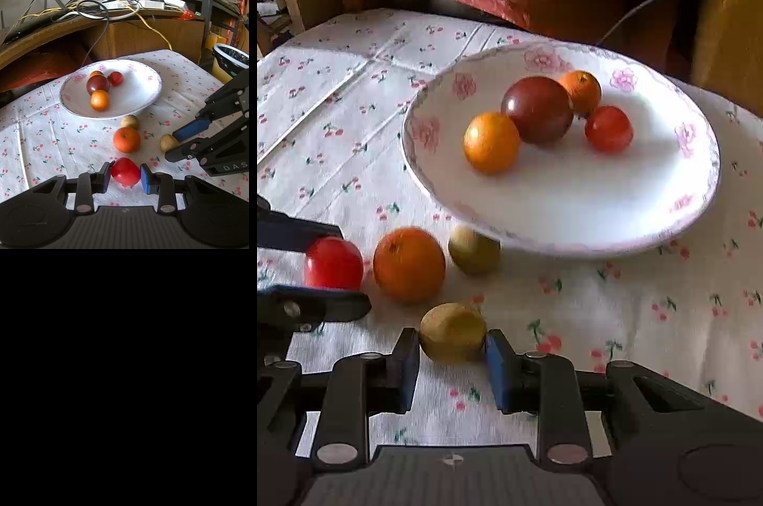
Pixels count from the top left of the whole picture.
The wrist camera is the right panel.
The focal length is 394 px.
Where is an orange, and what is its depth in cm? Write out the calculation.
Position in the image: (409, 263)
Opposite edges: (409, 227), (409, 304)
Size in the image = 304 - 227 = 77 px
Physical size: about 3.5 cm
Depth = focal length * physical size / size in the image = 394 * 3.5 / 77 = 17.9 cm
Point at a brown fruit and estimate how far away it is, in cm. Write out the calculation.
Position in the image: (453, 332)
Opposite edges: (452, 303), (452, 363)
Size in the image = 363 - 303 = 60 px
Physical size: about 2.4 cm
Depth = focal length * physical size / size in the image = 394 * 2.4 / 60 = 15.8 cm
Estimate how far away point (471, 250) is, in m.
0.182
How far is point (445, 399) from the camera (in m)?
0.160
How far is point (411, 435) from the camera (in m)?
0.153
